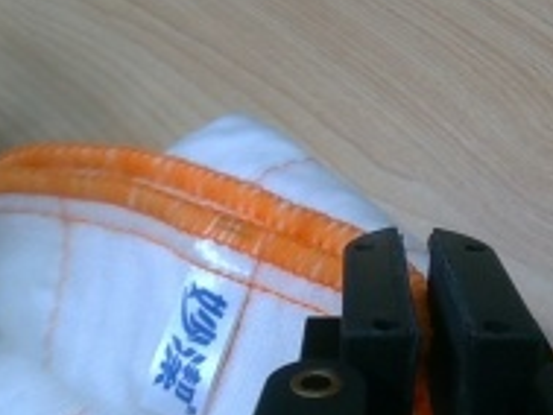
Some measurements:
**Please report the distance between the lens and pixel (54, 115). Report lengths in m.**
The depth of pixel (54, 115) is 0.253 m.

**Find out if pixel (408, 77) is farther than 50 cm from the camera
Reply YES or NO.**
NO.

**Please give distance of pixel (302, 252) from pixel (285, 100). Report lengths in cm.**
The vector from pixel (302, 252) to pixel (285, 100) has a length of 11.4 cm.

